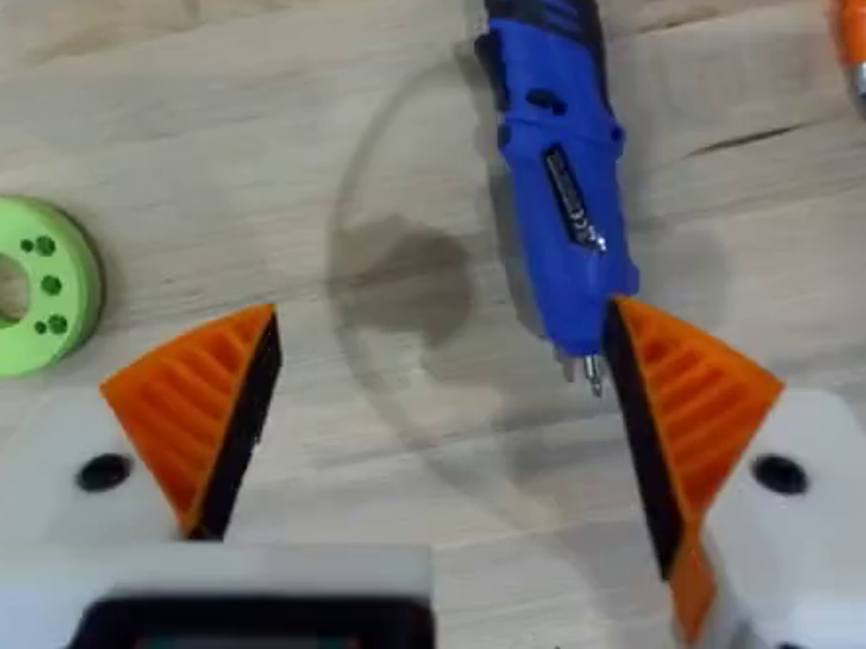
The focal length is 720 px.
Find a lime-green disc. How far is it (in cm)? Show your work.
Pixel: (0, 346)
Opposite edges: (4, 199), (4, 375)
Apparent size = 375 − 199 = 176 px
True size ≈ 8.7 cm
Distance from the camera = focal length × true size / apparent size = 720 × 8.7 / 176 = 35.6 cm
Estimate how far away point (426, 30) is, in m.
0.343
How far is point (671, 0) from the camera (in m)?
0.338
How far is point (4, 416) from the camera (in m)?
0.380
